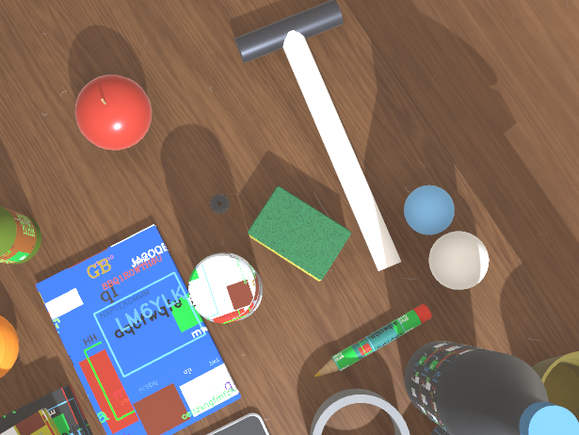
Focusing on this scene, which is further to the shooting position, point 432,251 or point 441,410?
point 432,251

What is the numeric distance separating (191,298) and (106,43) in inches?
12.30

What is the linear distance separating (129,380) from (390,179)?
12.92 inches

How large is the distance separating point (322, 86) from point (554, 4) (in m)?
0.313

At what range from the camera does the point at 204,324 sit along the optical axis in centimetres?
71.5

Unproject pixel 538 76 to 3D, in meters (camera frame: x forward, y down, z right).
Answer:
(0.955, -0.188, 0.332)

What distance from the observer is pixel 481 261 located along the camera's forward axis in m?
0.672

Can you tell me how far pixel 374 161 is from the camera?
2.417 feet

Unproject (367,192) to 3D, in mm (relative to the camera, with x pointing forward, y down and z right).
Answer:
(709, -25, 77)

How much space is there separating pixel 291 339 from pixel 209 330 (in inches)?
3.23

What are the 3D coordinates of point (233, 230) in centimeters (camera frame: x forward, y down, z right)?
(72.8, 1.3, -5.7)

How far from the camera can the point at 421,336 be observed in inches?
28.14

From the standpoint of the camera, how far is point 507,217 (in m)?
1.372

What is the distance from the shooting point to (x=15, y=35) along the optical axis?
75.3 cm

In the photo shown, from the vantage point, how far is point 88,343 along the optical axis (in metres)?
0.704

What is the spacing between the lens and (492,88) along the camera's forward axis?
1.103 meters

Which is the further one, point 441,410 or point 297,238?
point 297,238

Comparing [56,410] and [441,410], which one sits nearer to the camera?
[441,410]

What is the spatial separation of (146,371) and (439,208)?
324 mm

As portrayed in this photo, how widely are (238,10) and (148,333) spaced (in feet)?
1.138

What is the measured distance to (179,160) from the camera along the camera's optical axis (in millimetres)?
736
